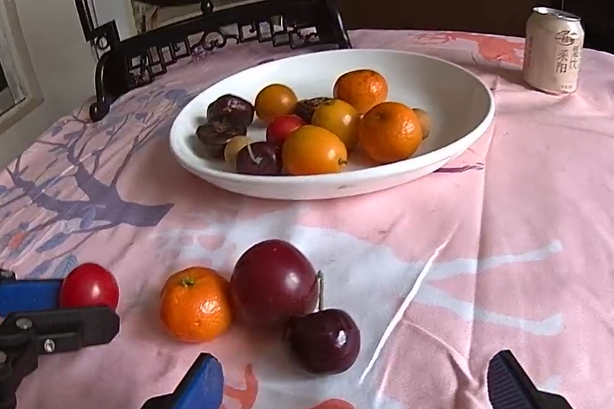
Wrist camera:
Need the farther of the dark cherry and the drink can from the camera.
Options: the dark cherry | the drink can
the drink can
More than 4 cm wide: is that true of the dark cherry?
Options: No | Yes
No
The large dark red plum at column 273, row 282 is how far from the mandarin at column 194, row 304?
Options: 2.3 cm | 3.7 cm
3.7 cm
